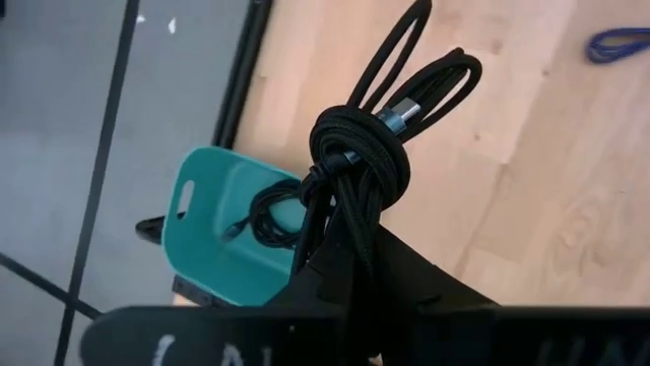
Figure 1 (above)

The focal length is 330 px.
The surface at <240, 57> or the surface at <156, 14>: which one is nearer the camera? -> the surface at <240, 57>
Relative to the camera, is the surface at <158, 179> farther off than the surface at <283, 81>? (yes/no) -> yes
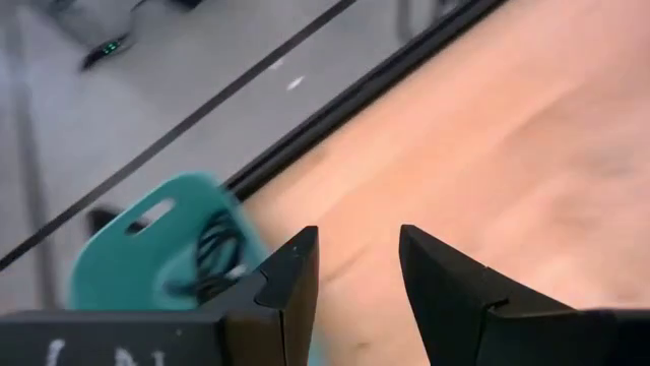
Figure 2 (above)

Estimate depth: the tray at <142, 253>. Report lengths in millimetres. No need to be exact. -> Roughly 294 mm.
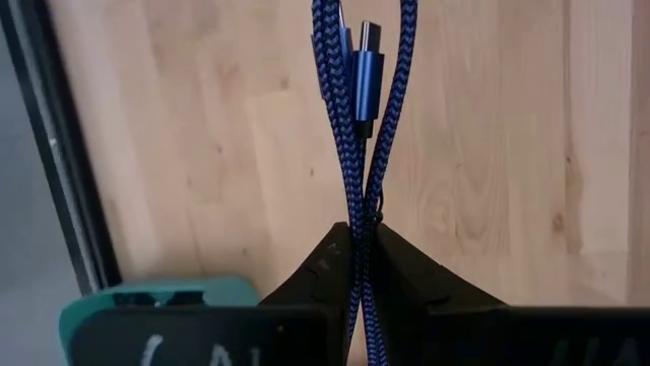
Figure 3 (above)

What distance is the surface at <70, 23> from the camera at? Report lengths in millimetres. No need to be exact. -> 348 mm from the camera.
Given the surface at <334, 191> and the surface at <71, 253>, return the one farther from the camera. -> It's the surface at <71, 253>.
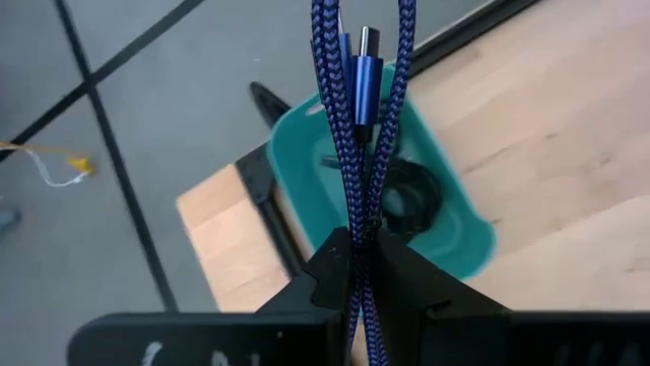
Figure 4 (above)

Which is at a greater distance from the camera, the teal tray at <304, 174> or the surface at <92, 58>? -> That's the surface at <92, 58>.
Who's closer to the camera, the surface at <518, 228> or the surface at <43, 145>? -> The surface at <518, 228> is nearer.
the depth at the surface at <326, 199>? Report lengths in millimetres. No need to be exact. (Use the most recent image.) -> Its depth is about 366 mm.
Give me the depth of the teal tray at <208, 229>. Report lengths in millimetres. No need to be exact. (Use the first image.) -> 405 mm, roughly.
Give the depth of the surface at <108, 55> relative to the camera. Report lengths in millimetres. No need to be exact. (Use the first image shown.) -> Somewhere near 1377 mm.
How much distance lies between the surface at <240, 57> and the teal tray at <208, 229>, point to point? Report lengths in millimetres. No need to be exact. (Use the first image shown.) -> Looks like 208 mm.
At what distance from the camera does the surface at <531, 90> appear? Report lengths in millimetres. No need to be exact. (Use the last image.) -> The depth is 321 mm.
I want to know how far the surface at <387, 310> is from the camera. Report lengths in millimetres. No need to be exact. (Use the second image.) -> That's 250 mm.
